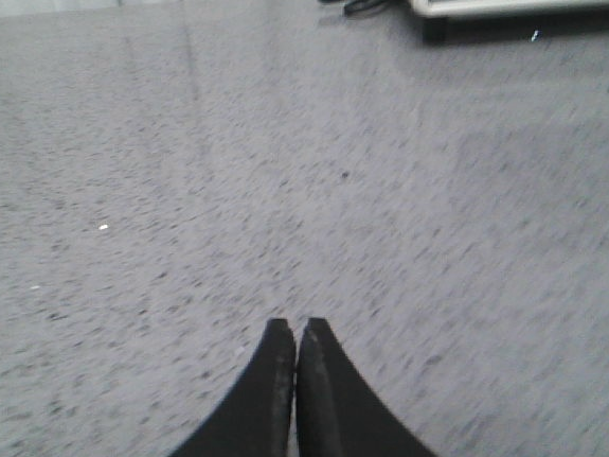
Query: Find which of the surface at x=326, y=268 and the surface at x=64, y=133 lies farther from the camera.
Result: surface at x=64, y=133
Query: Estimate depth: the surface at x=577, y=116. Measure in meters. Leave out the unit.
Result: 0.30
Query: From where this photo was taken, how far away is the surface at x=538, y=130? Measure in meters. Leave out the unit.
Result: 0.28
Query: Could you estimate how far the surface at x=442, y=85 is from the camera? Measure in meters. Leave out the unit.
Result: 0.34
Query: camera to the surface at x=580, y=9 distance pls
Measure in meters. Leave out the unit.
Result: 0.36
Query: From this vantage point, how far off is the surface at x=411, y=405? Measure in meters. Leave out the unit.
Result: 0.16
